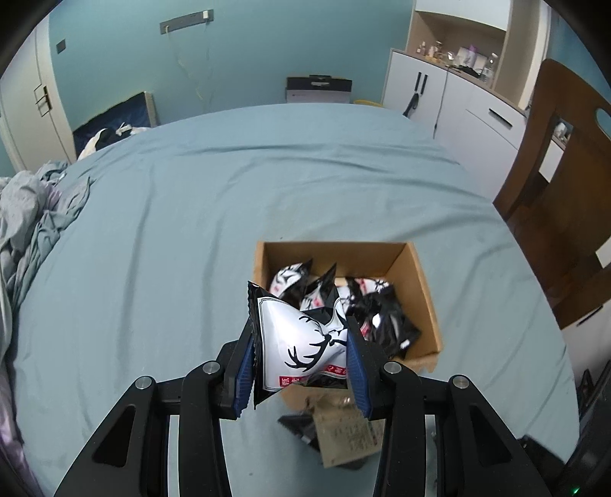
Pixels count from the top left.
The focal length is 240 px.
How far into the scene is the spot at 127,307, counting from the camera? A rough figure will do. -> 26 cm.
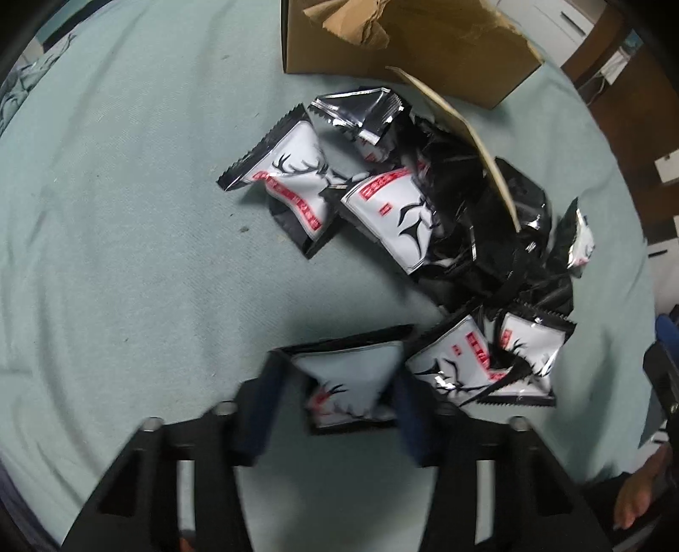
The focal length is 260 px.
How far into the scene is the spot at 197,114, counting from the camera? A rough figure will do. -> 12 cm.
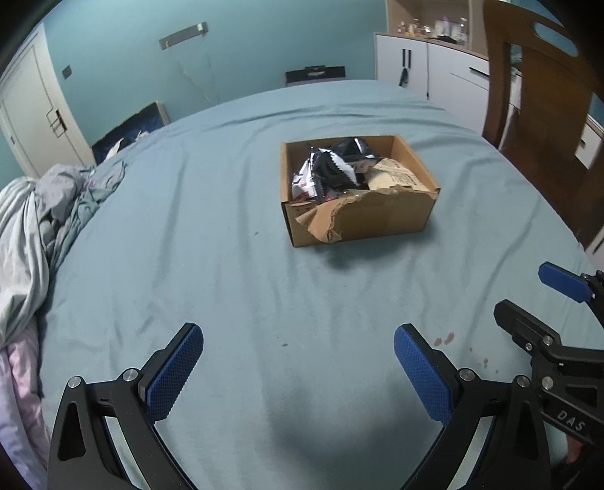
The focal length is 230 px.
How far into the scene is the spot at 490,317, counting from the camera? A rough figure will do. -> 20 cm.
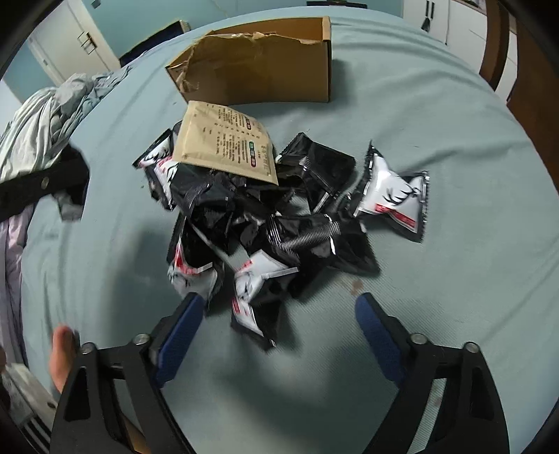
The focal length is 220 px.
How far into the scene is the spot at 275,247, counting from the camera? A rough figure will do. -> 13 cm.
